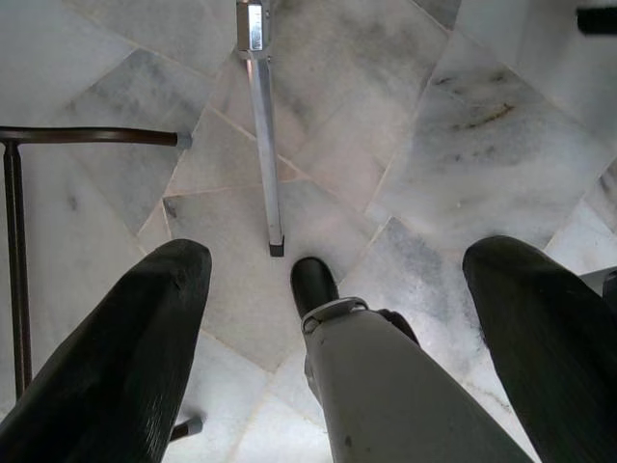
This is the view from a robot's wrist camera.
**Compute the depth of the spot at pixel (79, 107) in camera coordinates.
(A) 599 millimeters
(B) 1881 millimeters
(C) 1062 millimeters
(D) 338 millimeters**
(A)

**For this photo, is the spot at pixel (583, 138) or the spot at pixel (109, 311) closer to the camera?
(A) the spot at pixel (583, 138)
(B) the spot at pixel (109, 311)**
(B)

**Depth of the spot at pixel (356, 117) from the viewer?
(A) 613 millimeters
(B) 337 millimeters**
(A)

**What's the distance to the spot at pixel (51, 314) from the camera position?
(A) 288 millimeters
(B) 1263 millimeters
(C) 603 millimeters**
(C)

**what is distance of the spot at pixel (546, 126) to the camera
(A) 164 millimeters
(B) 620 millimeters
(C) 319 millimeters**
(B)

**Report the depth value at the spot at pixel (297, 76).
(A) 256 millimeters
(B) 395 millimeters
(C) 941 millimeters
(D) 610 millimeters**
(D)

